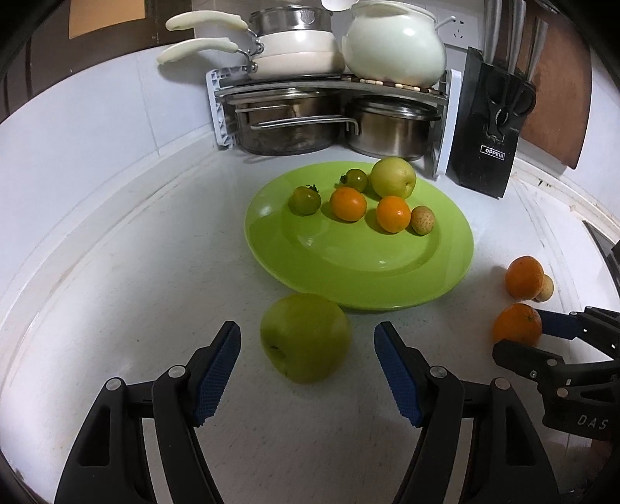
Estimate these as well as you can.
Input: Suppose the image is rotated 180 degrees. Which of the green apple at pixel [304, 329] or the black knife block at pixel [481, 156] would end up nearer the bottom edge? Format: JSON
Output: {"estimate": "the black knife block"}
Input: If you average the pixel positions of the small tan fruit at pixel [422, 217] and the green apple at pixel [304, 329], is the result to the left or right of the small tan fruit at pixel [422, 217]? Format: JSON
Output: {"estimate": "left"}
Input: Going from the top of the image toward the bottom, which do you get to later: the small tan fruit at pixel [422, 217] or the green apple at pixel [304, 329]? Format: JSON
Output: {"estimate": "the green apple"}
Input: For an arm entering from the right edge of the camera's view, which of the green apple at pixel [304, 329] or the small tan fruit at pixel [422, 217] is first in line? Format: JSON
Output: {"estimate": "the small tan fruit"}
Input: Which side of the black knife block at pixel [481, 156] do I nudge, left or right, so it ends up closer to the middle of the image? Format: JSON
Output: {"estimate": "right"}
